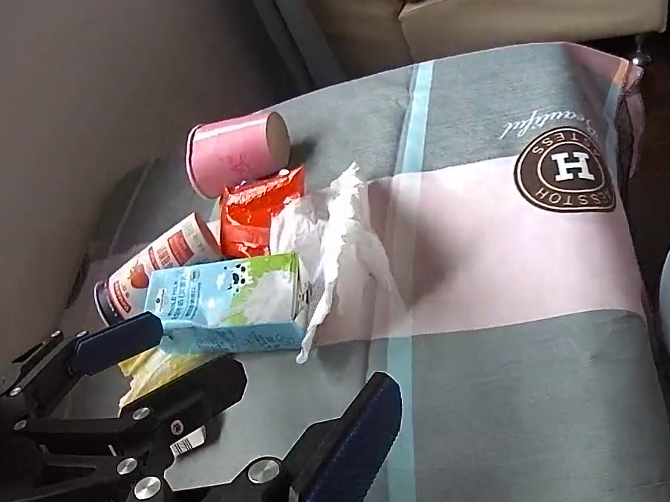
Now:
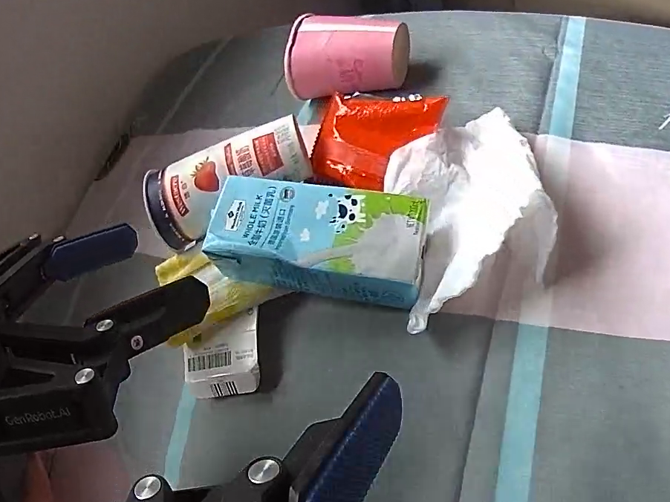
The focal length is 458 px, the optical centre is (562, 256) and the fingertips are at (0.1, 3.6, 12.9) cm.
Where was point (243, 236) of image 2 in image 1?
[168, 315]
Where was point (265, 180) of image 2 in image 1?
[179, 268]
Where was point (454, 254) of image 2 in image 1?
[323, 293]
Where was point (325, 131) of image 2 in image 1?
[223, 219]
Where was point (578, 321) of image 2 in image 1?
[438, 325]
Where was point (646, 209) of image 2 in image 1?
[490, 213]
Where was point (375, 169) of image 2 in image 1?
[262, 240]
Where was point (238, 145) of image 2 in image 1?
[157, 247]
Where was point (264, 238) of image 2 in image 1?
[183, 312]
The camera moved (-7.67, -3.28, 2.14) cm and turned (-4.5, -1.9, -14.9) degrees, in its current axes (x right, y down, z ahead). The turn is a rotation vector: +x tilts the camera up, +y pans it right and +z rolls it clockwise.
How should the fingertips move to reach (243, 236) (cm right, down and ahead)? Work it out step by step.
Match in image 1: (168, 315)
Lens distortion: too large to triangulate
Estimated depth ~ 19.1 cm
Right of the camera ~ -16.2 cm
Down from the camera ~ -1.0 cm
From the fingertips = (right, down, depth) - fingertips = (-16.2, -1.0, 19.1) - (0.1, 3.6, 12.9) = (-16.3, -4.6, 6.2) cm
If I closed now, would that point be between the fingertips? no
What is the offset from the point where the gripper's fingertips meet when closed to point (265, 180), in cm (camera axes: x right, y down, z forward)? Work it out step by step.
Match in image 1: (179, 268)
Lens distortion: too large to triangulate
Estimated depth ~ 20.6 cm
Right of the camera ~ -15.9 cm
Down from the camera ~ -4.1 cm
From the fingertips = (right, down, depth) - fingertips = (-15.9, -4.1, 20.6) - (0.1, 3.6, 12.9) = (-16.0, -7.7, 7.7) cm
If I closed now, would that point be between the fingertips? no
